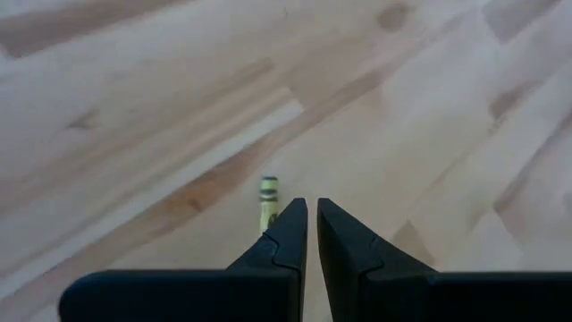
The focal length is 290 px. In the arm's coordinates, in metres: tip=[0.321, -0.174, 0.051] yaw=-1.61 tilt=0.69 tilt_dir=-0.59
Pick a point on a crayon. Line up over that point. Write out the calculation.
Crayon: at (266, 199)
Where the gripper would land: (268, 219)
Gap right in the picture ≈ -0.001 m
Gap up in the picture ≈ 0.011 m
Picture right, in the arm's axes = (cos(yaw), sin(yaw)) = (cos(-1.61), sin(-1.61)) = (-0.039, -0.999)
Picture up, in the arm's axes = (-sin(yaw), cos(yaw)) = (0.999, -0.039)
Move = gap right × picture right + gap up × picture up = -0.001 × (-0.039, -0.999) + 0.011 × (0.999, -0.039) = (0.011, 0.001) m
New position = tip + move = (0.321, -0.174) + (0.011, 0.001) = (0.332, -0.173) m
Distance to move = √(0.011² + 0.001²) = 0.011 m
Lined up before the move (within 0.02 m)? 0.011 < 0.02, so yes
